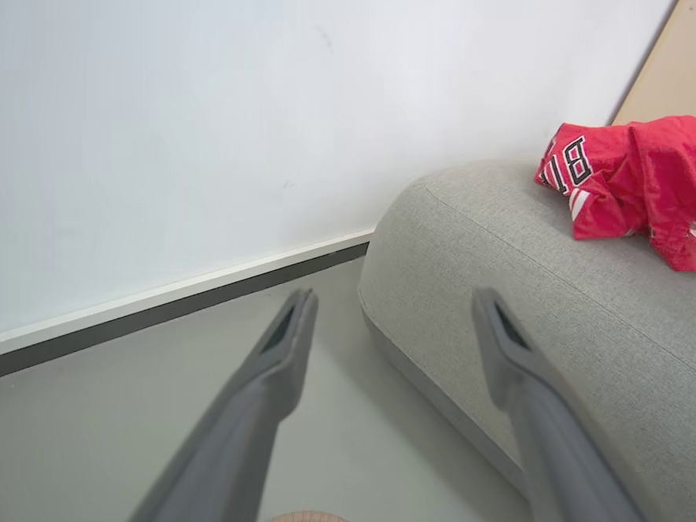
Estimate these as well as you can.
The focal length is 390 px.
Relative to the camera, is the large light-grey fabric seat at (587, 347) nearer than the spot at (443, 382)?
yes
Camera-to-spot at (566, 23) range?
approximately 0.892 meters
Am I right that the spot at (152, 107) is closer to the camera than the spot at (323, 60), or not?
yes
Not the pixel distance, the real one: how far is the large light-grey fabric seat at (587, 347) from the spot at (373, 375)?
approximately 0.363 meters
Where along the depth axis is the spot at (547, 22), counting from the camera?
approximately 0.840 meters
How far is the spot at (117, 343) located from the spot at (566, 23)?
approximately 1.172 meters
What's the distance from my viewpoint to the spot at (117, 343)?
approximately 0.606 meters
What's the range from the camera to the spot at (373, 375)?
approximately 0.642 meters
